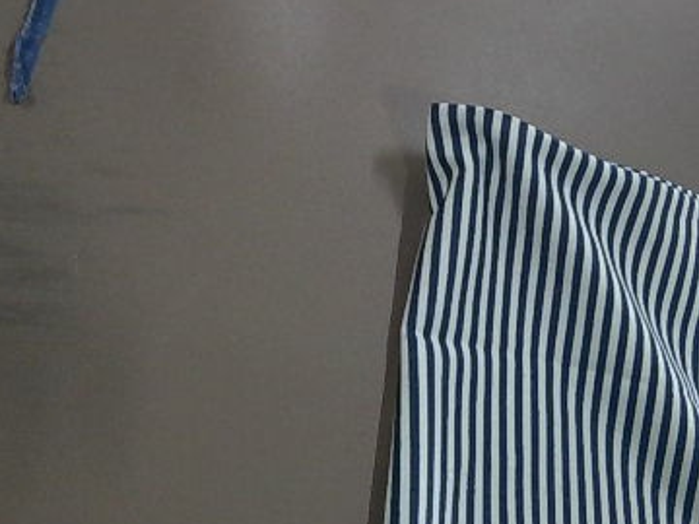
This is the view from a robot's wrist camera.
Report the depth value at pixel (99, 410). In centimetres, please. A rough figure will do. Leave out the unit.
27
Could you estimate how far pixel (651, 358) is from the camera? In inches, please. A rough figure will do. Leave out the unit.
13
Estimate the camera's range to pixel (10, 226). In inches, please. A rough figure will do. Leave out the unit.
11
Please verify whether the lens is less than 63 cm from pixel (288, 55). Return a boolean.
true
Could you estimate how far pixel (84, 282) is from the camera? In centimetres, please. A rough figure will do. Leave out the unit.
28
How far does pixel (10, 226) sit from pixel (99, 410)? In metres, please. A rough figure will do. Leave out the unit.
0.06
